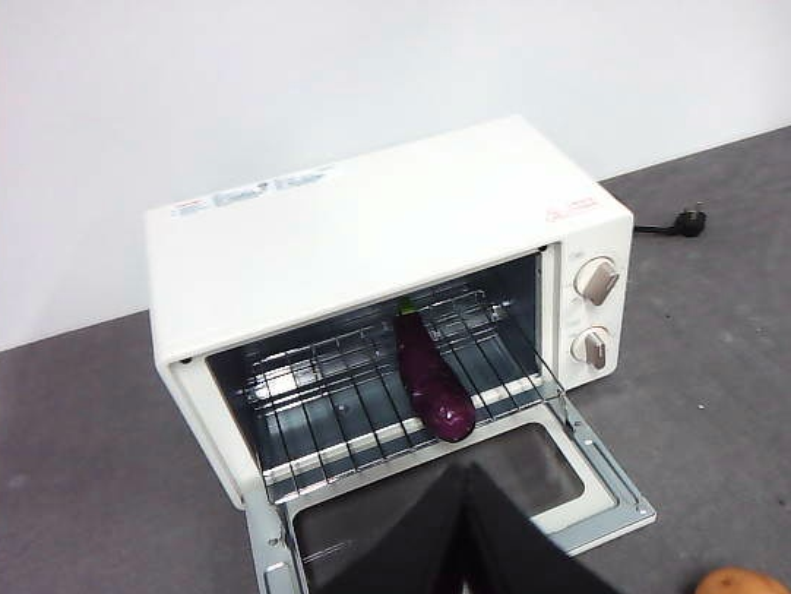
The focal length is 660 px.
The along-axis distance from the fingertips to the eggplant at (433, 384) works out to 0.370 m.
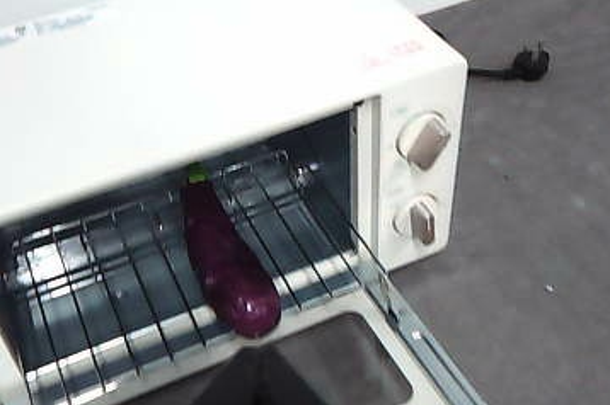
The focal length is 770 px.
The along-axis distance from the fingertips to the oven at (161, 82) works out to 0.397 m.
